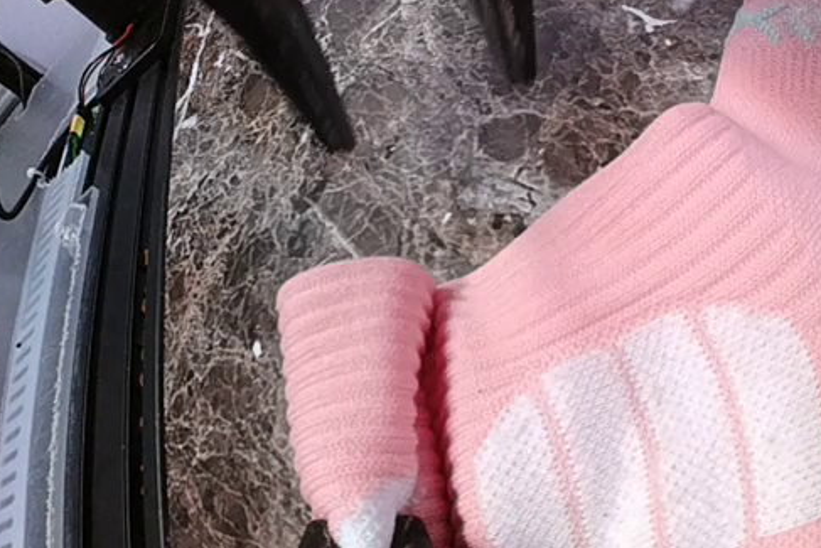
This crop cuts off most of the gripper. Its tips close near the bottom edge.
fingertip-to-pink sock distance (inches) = 2
